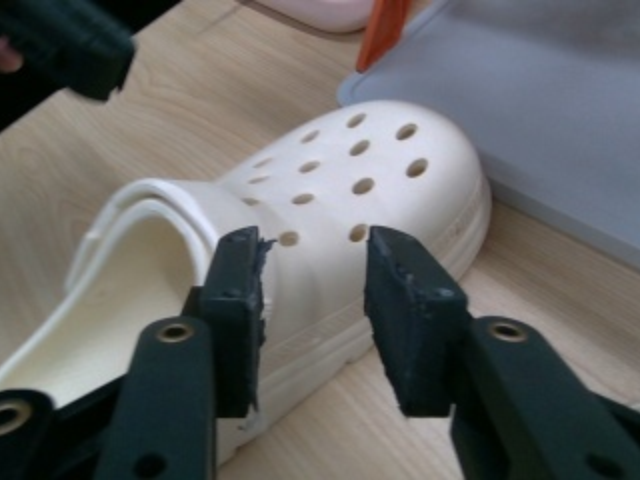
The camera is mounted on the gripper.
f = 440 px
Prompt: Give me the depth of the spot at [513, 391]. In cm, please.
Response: Depth: 5.9 centimetres.

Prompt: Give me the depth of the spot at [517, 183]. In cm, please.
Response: Depth: 22.2 centimetres.

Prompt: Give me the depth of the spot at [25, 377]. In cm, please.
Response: Depth: 18.3 centimetres.

